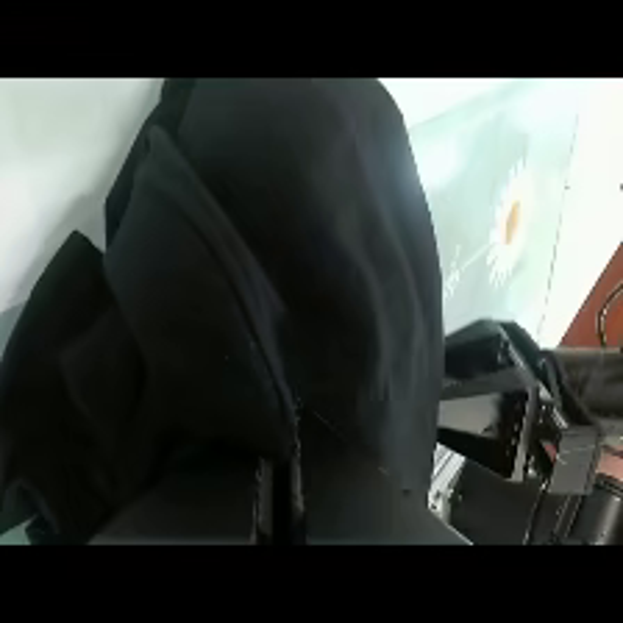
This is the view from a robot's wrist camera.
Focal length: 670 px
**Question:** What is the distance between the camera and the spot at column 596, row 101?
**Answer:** The distance between the lens and the spot at column 596, row 101 is 72.9cm.

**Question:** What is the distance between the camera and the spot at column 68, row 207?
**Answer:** The distance between the lens and the spot at column 68, row 207 is 20.5cm.

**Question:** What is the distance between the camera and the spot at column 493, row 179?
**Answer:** The distance between the lens and the spot at column 493, row 179 is 52.0cm.

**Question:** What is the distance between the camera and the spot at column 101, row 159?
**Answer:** The distance between the lens and the spot at column 101, row 159 is 21.1cm.

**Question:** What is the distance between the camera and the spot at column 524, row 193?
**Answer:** The distance between the lens and the spot at column 524, row 193 is 59.7cm.

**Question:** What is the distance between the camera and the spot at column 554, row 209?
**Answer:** The distance between the lens and the spot at column 554, row 209 is 70.3cm.

